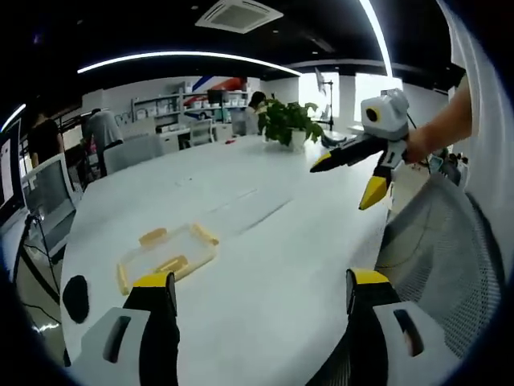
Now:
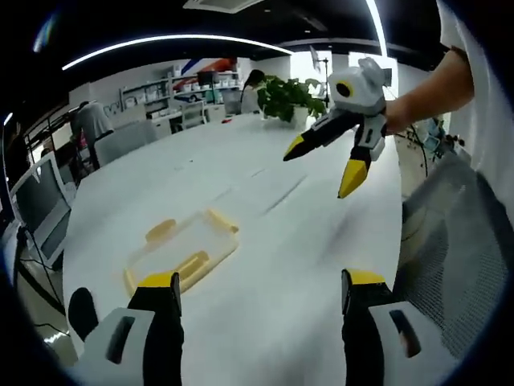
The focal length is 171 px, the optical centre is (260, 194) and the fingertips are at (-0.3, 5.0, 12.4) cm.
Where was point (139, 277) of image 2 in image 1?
[129, 272]
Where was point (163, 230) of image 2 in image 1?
[155, 236]
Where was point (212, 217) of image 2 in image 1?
[197, 230]
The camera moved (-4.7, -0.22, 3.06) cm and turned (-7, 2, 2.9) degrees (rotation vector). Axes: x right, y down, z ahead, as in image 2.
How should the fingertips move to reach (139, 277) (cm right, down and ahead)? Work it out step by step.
Same point in image 1: (129, 272)
Lens distortion: too large to triangulate
Depth: about 18.9 cm
Right of the camera: about -18.7 cm
Down from the camera: about 12.8 cm
From the fingertips = (right, down, depth) - fingertips = (-18.7, 12.8, 18.9) - (-0.3, 5.0, 12.4) = (-18.4, 7.8, 6.5) cm
Between the fingers? no
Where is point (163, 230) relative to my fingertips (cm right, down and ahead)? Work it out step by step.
Same point in image 1: (155, 236)
Lens distortion: too large to triangulate
Depth: about 24.1 cm
Right of the camera: about -15.9 cm
Down from the camera: about 5.9 cm
From the fingertips = (right, down, depth) - fingertips = (-15.9, 5.9, 24.1) - (-0.3, 5.0, 12.4) = (-15.6, 0.9, 11.7) cm
Between the fingers? no
